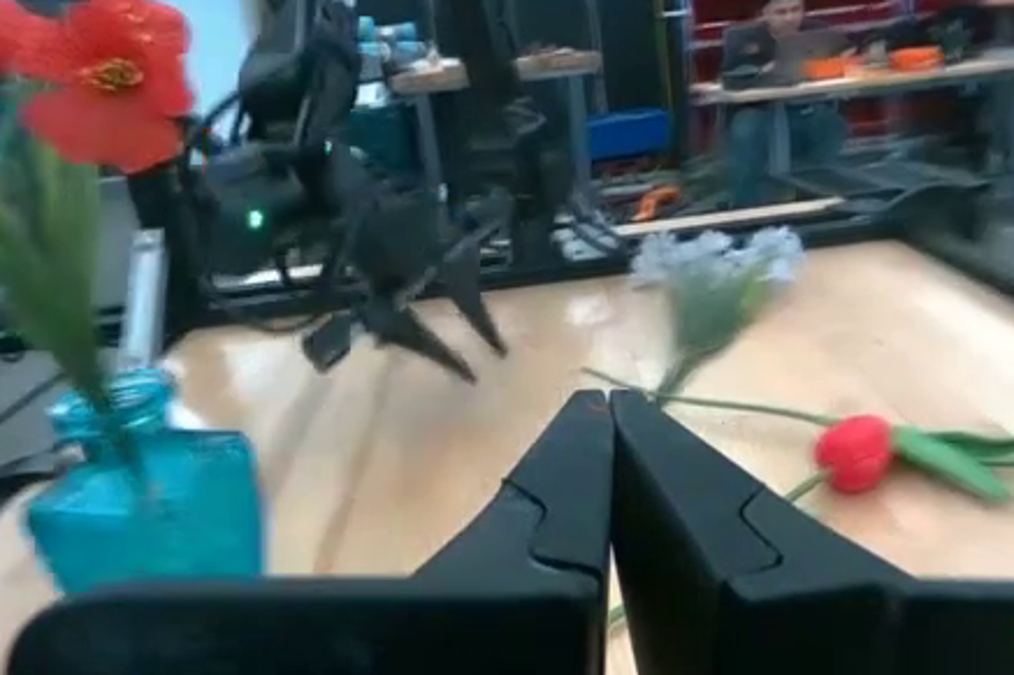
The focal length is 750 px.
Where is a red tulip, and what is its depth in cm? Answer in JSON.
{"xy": [852, 448], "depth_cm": 37.6}
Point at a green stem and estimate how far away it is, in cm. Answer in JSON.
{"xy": [725, 404], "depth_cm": 48.6}
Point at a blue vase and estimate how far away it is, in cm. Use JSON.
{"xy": [147, 513], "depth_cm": 27.7}
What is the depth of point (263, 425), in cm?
53.4
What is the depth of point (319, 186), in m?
0.511
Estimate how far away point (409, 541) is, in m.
0.388
